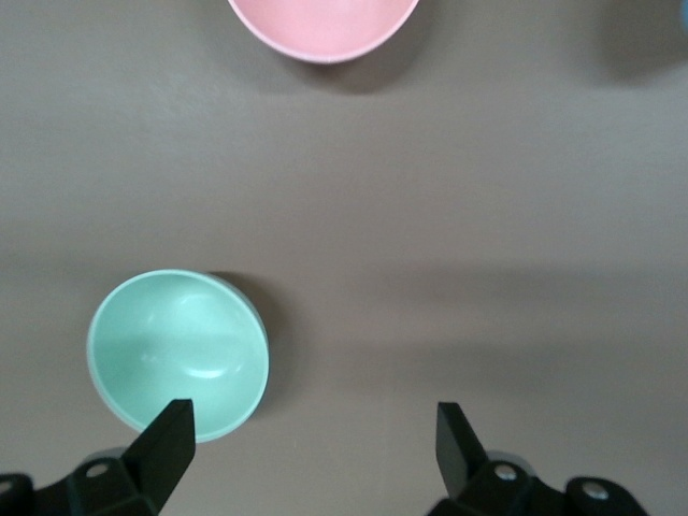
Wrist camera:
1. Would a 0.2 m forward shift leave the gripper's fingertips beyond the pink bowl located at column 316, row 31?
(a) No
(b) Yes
(b) Yes
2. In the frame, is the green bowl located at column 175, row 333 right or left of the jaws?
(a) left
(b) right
(a) left
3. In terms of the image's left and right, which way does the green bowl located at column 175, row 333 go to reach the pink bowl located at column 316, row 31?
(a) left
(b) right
(b) right
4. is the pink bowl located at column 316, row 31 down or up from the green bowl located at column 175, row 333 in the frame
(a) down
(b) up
(b) up
